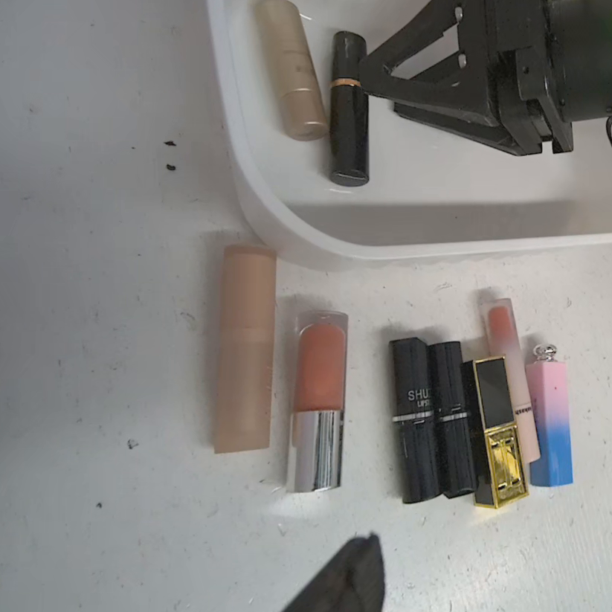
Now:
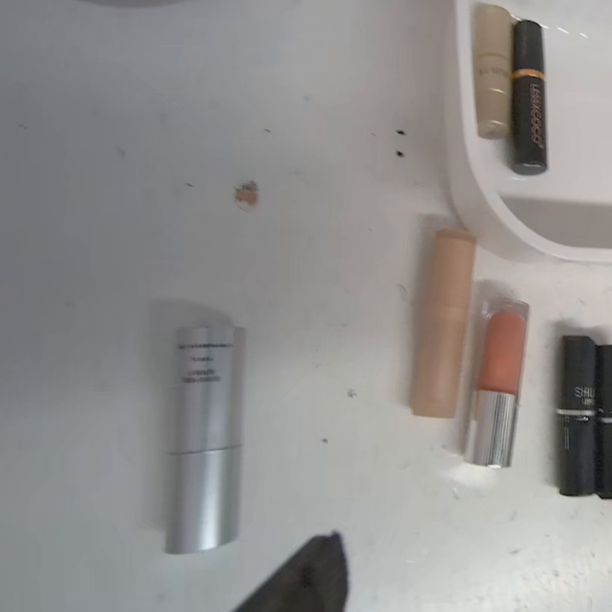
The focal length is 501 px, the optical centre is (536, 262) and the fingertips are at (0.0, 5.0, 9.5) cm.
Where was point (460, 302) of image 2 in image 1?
[264, 322]
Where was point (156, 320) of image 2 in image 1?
out of view
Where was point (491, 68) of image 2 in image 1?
[294, 66]
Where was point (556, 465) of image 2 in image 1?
[397, 474]
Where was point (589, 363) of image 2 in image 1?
[421, 364]
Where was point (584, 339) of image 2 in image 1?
[413, 341]
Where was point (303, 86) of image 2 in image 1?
[26, 97]
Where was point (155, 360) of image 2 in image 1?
out of view
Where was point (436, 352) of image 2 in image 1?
[239, 381]
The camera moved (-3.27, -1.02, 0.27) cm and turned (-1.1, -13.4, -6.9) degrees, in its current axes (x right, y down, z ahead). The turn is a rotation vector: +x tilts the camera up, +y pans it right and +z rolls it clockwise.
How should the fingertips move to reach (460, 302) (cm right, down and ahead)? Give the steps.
Match in image 1: (264, 322)
Lens distortion: small
Corrected for the turn = (264, 322) rotated by (1.1, 13.4, 6.9) degrees = (397, 284)
Shift in x = 397 - 460 = -63 px
Pixels from centre = 397 - 536 = -139 px
Depth = (focal length × move right - pixels from centre × move ahead) / shift = (501 × (-3.27) - (-139) × 0.27) / (-63) = (-1638.27 - (-37.53)) / (-63) = -1600.74 / (-63) = 25.4 cm
Right of the camera = (x - centre x) × depth / focal length = (460 - 536) × 25.4 / 501 = -3.9 cm
Down from the camera = (y - centre y) × depth / focal length = (302 - 262) × 25.4 / 501 = 2.0 cm
Offset = (right, down, depth) - fingertips = (-3.9, 2.0, 25.4) - (0.0, 5.0, 9.5) = (-3.9, -3.0, 15.9) cm
Between the fingers? no
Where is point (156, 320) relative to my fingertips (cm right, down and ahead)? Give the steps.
Match in image 1: out of view, so can't triangulate
Depth ≈ 20.4 cm
Right of the camera ≈ -15.7 cm
Down from the camera ≈ 2.2 cm
Offset = (right, down, depth) - fingertips = (-15.7, 2.2, 20.4) - (0.0, 5.0, 9.5) = (-15.7, -2.8, 10.9) cm
Between the fingers? no
